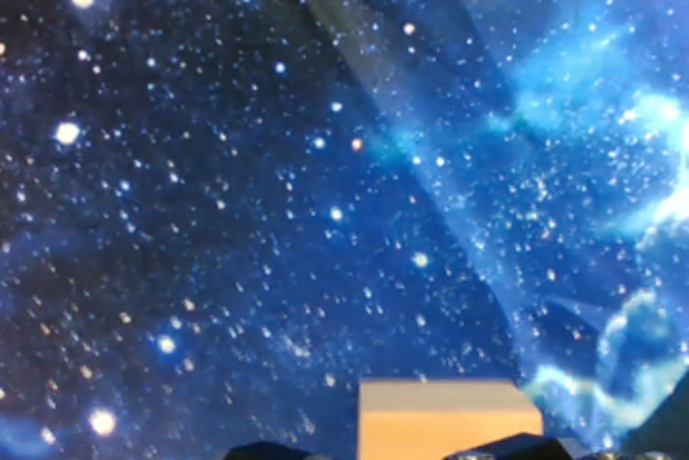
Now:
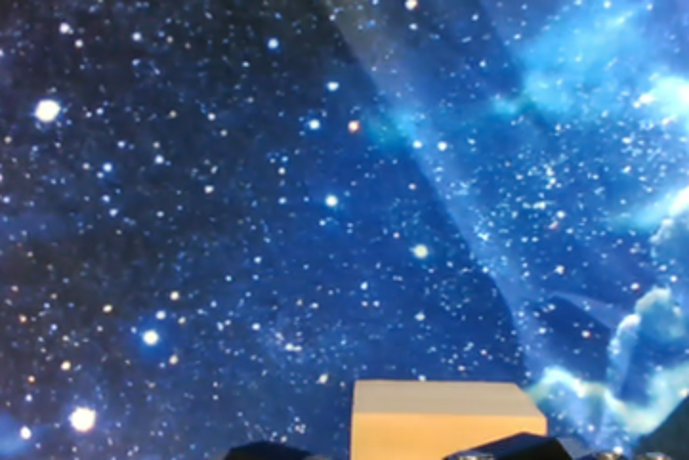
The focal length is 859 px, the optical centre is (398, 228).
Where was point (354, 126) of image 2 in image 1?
[357, 145]
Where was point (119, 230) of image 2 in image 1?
[136, 245]
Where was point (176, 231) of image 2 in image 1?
[191, 246]
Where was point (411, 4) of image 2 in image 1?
[409, 29]
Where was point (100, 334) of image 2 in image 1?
[119, 344]
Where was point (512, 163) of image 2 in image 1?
[506, 177]
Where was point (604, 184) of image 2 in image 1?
[591, 195]
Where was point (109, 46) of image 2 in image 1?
[125, 72]
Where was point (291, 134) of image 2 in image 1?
[297, 152]
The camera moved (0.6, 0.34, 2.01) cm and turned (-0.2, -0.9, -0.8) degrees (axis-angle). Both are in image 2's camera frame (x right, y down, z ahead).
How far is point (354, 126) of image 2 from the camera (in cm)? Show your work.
Match in image 1: (357, 145)
Lens distortion: small
With the camera's turn undone = (357, 145) rotated by (0.2, 0.9, 0.8) degrees = (372, 142)
Parallax in x = 372 - 354 = 18 px
Pixels from centre = 372 - 398 = -26 px
Depth = (focal length * move right - pixels from centre * move ahead) / parallax = (859 * 0.6 - (-26) * 2.01) / 18 = (515.4 - (-52.26)) / 18 = 567.66 / 18 = 31.5 cm
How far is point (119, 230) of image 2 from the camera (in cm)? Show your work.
Match in image 1: (136, 245)
Lens distortion: small
With the camera's turn undone = (136, 245) rotated by (0.2, 0.9, 0.8) degrees = (151, 238)
Parallax in x = 151 - 119 = 32 px
Pixels from centre = 151 - 398 = -247 px
Depth = (focal length * move right - pixels from centre * move ahead) / parallax = (859 * 0.6 - (-247) * 2.01) / 32 = (515.4 - (-496.47)) / 32 = 1011.87 / 32 = 31.6 cm
